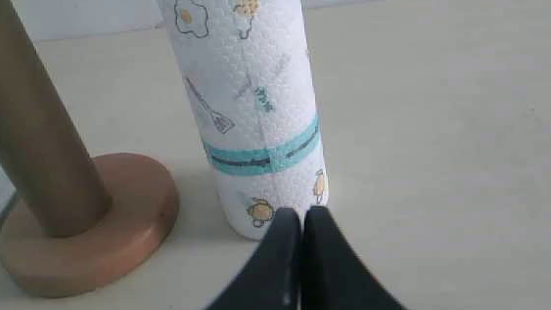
required lateral move for the tube @ (33,143):
Left.
TCP approach distance the tube @ (33,143):
0.19 m.
